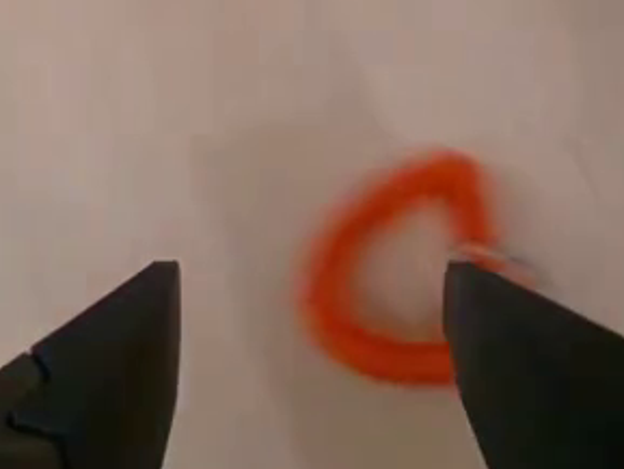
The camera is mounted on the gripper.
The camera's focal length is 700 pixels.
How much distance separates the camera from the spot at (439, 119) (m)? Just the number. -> 0.176
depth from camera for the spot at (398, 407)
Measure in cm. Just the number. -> 17.6
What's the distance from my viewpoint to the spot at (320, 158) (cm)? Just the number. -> 17.9
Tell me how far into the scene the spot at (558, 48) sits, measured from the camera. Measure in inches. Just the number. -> 6.8
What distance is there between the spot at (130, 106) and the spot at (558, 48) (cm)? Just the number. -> 11.0
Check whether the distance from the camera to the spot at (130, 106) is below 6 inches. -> nope
